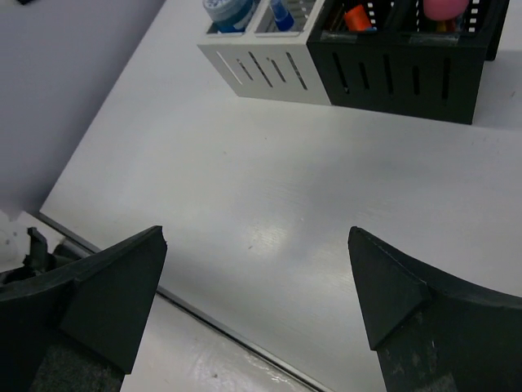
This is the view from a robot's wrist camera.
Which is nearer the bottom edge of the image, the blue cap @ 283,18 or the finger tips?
the finger tips
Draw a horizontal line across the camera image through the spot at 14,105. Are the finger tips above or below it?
below
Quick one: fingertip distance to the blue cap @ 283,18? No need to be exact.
363 mm
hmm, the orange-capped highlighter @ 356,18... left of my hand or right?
right
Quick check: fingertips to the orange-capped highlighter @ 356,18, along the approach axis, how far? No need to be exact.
351 mm
